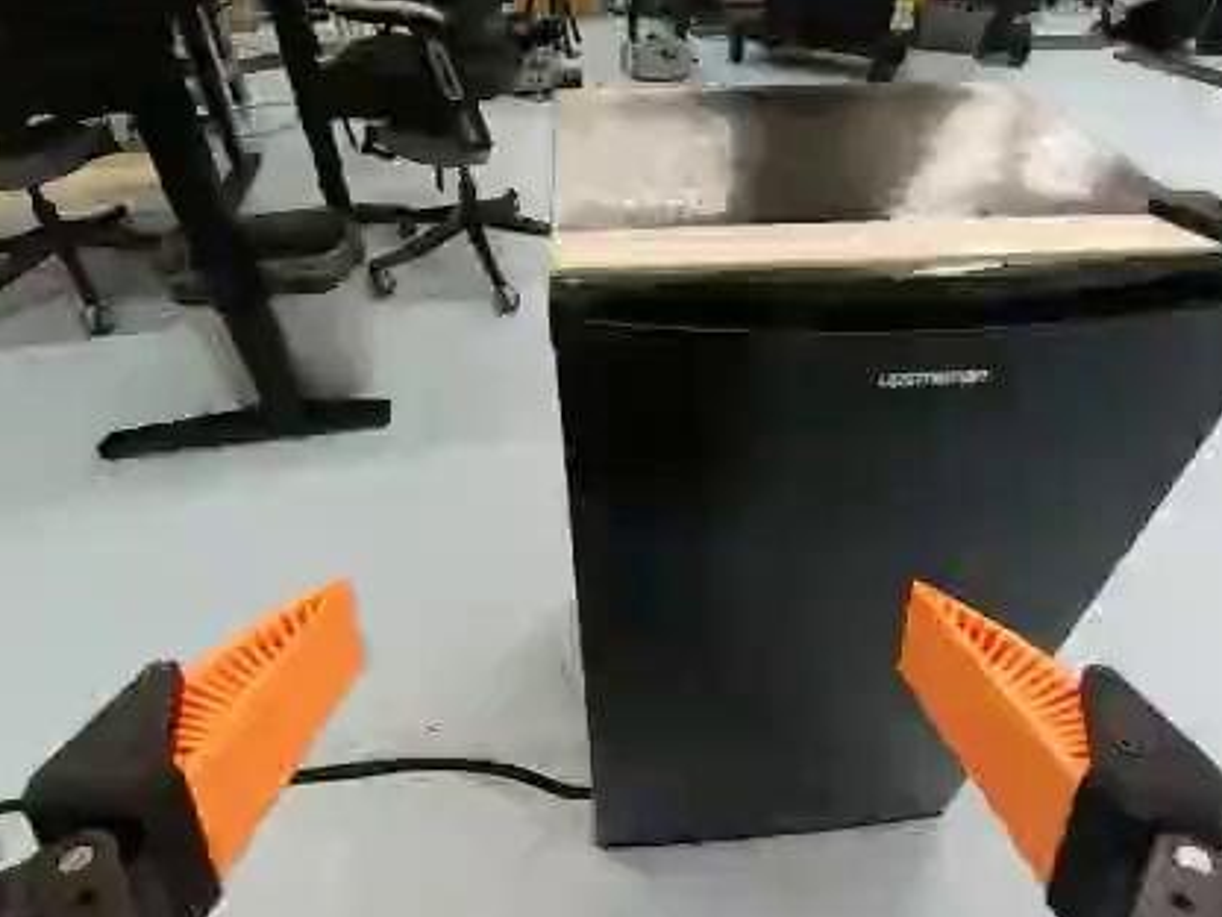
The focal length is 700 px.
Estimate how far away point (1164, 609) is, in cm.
116.5
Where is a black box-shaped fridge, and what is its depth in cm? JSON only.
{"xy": [903, 559], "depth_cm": 55.0}
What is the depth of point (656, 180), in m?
0.509
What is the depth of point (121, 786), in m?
0.109
